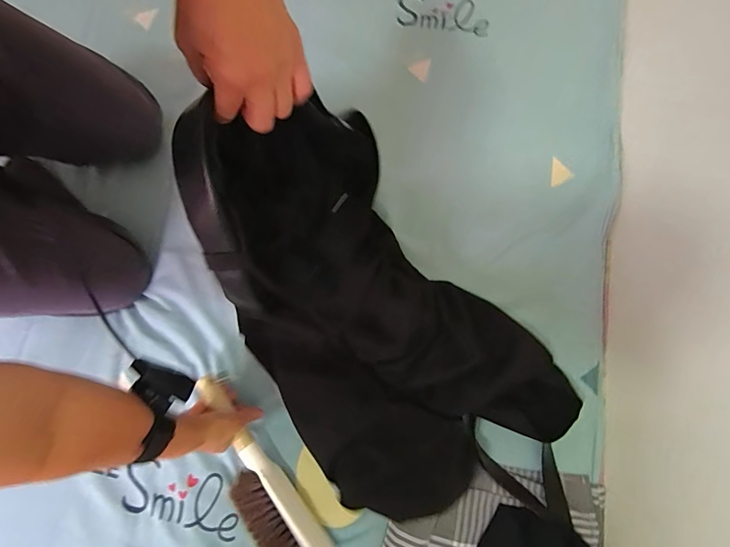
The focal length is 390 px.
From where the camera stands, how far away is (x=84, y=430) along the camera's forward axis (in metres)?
0.32

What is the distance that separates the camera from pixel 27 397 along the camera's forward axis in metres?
0.29

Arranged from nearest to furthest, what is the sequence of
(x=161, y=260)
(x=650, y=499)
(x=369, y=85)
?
1. (x=650, y=499)
2. (x=161, y=260)
3. (x=369, y=85)

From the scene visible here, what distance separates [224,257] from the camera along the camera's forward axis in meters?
0.34

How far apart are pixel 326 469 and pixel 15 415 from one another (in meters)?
0.35

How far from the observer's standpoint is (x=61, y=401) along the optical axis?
1.014 ft

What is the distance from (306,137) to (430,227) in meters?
0.29

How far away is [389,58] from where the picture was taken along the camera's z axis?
754mm

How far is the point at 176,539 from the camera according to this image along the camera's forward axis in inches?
22.25

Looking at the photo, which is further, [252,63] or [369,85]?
[369,85]

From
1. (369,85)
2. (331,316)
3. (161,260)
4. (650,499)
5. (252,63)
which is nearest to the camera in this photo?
(252,63)

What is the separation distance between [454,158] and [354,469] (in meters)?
0.54

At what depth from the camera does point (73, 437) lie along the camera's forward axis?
1.023 ft

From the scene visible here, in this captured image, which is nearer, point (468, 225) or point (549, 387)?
point (549, 387)

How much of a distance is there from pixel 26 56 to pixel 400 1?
2.091 ft

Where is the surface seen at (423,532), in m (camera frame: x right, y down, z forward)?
(0.079, 0.349, 0.526)

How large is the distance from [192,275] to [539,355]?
558 millimetres

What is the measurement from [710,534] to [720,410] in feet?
0.50

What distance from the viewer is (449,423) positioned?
519 mm

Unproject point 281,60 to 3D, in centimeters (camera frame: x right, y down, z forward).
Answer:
(-5.8, -14.8, 27.1)

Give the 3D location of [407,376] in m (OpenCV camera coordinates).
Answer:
(0.057, 0.140, 0.529)

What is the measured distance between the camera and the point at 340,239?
0.56 m
